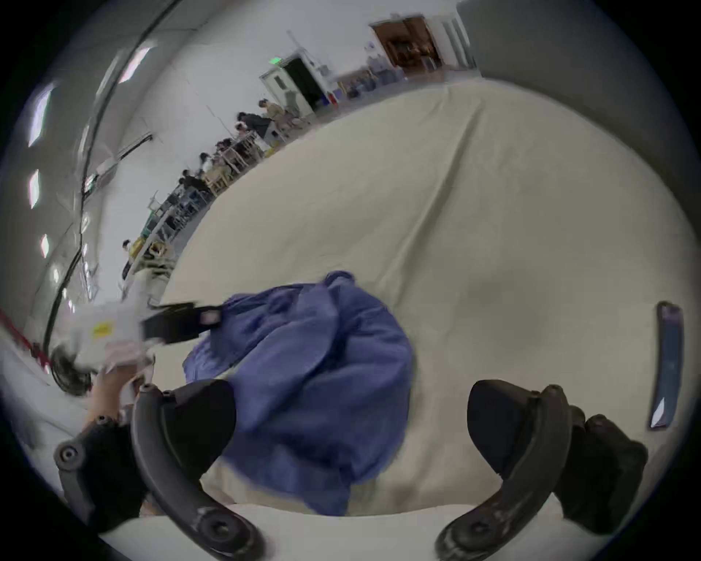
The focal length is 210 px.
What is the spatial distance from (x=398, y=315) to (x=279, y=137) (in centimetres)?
551.1

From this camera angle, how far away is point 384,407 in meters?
0.172

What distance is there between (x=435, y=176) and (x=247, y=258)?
0.456 meters

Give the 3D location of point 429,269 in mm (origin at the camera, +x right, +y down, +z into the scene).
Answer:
(95, -13, 238)

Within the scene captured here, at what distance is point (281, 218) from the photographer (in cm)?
49.5

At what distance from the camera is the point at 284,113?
155.43 inches

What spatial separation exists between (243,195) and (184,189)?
580.3 cm

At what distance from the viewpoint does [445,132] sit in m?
0.391

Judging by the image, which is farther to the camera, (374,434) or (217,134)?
(217,134)

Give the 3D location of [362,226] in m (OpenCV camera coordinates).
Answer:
(0.019, -0.090, 0.335)

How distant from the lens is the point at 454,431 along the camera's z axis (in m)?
0.140

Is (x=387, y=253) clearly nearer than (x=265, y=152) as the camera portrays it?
Yes

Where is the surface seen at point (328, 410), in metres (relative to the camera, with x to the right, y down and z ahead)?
(-0.021, 0.120, 0.168)

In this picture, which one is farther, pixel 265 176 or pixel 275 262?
pixel 265 176

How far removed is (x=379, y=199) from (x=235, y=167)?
574.0 centimetres

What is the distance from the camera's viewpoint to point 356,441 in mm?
160

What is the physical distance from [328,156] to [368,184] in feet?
1.043

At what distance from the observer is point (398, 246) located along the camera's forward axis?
27.7cm

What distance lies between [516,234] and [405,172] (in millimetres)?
244

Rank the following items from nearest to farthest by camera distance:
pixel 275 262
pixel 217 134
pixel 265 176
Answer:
pixel 275 262
pixel 265 176
pixel 217 134

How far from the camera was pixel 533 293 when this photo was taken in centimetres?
16.2

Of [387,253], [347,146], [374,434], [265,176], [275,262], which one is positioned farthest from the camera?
[265,176]

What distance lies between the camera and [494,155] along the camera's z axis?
0.928 feet
